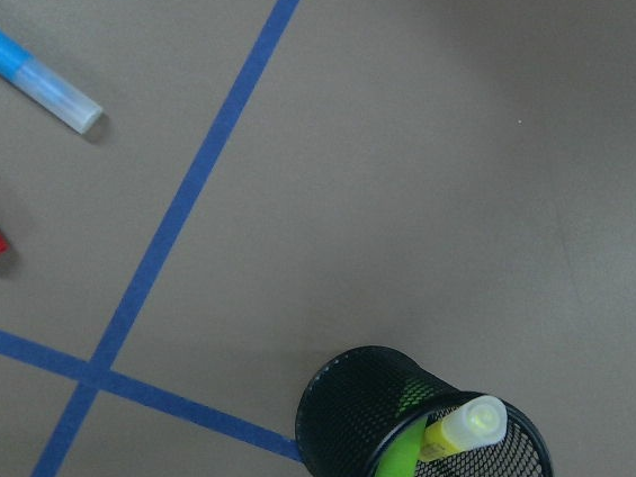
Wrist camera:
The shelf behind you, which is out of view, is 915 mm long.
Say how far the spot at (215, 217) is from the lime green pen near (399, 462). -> Straight-line distance, the spot at (215, 217) to the lime green pen near (399, 462): 14.2 cm.
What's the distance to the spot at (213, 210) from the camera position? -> The spot at (213, 210) is at a depth of 26.3 cm.
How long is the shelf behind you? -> 915 mm
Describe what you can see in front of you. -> A black mesh cup holding a green item and a yellow one with a whitish end sits on a plain grey surface marked with crossing blue lines. A blue pen-like object with a pale end lies at the upper left, and a bit of something red shows at the left edge.
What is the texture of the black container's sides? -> Its sides are a fine mesh full of tiny holes.
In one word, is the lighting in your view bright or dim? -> Dim
